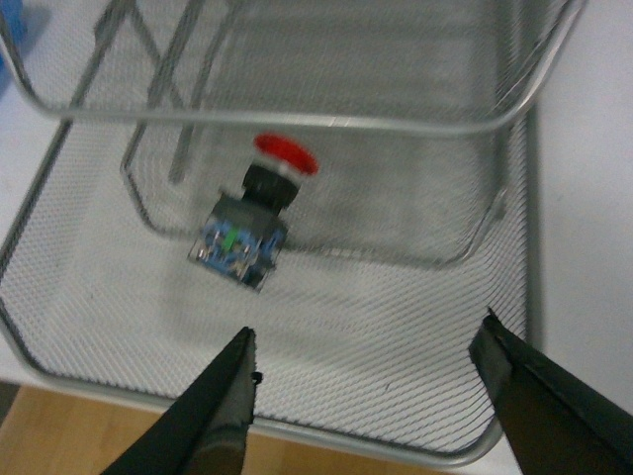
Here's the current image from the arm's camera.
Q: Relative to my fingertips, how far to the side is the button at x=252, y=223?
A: 4.1 centimetres to the left
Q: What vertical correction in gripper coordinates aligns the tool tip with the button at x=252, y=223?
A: 2.4 centimetres down
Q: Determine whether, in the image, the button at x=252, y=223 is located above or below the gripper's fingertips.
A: above
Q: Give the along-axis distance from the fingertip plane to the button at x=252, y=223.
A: roughly 10.6 centimetres
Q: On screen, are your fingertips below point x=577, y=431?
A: no
